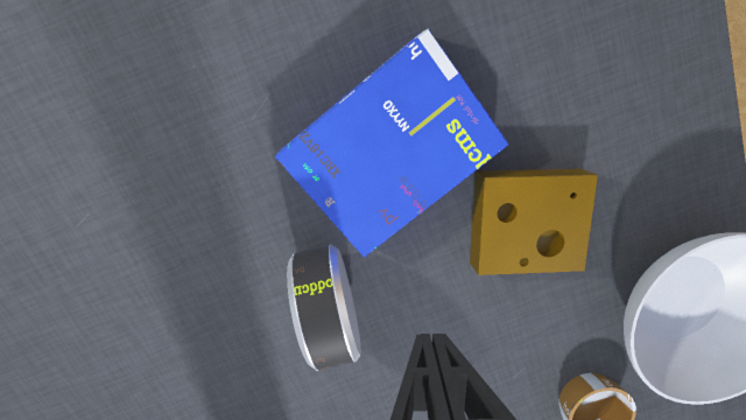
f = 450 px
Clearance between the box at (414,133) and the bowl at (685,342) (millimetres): 152 mm
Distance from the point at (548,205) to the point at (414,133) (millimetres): 119 mm
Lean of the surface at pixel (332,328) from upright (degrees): 83°
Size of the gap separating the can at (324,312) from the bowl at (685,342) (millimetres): 208 mm
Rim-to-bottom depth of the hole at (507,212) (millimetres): 9 mm
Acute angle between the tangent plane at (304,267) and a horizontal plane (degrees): 68°
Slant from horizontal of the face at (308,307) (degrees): 29°
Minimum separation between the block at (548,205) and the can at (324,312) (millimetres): 101 mm
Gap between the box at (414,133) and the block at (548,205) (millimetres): 11 mm
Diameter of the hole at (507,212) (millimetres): 15 mm
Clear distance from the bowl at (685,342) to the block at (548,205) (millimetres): 40 mm
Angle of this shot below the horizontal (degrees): 73°
